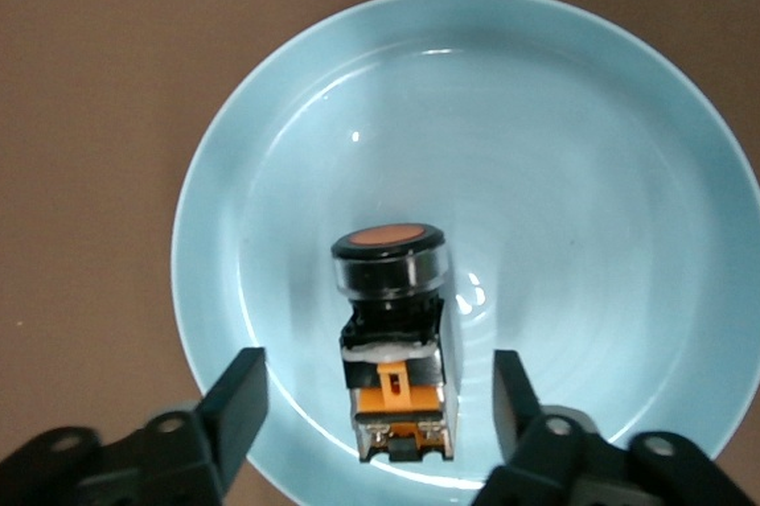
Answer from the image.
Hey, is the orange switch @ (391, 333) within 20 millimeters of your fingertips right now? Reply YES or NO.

NO

